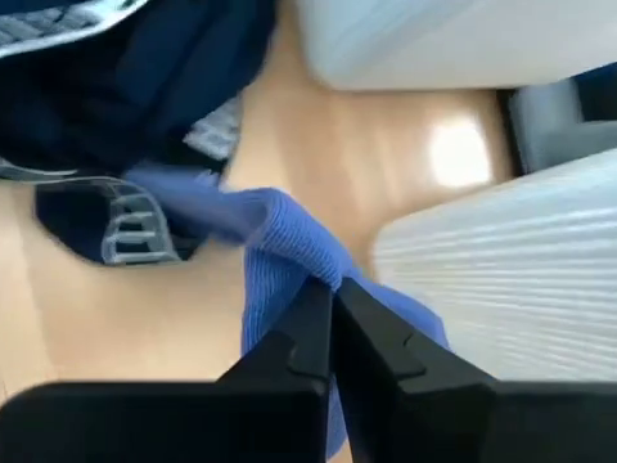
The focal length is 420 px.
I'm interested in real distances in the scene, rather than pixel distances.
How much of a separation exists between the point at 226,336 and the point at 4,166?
131 mm

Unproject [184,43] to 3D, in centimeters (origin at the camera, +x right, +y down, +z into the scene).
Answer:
(-5.3, -8.1, 17.5)

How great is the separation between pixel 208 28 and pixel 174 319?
0.140 metres

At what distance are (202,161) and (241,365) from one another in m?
0.163

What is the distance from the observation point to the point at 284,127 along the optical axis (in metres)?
0.261

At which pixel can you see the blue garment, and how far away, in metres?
[304, 263], 0.099 metres

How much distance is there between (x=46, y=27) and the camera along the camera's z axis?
0.145m

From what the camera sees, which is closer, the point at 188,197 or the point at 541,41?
the point at 188,197

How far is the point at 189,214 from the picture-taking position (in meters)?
0.174

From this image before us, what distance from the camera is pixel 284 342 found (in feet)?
0.228

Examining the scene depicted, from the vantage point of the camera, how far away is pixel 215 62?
0.619 ft

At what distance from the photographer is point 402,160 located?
315 mm

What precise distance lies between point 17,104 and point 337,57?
0.527 ft

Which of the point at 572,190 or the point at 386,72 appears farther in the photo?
the point at 386,72

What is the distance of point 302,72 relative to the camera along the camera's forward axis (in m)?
0.272

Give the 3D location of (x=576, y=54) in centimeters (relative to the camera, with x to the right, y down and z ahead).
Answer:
(18.0, -11.9, 28.6)

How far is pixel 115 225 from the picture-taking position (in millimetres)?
180

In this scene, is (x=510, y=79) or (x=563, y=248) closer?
(x=563, y=248)
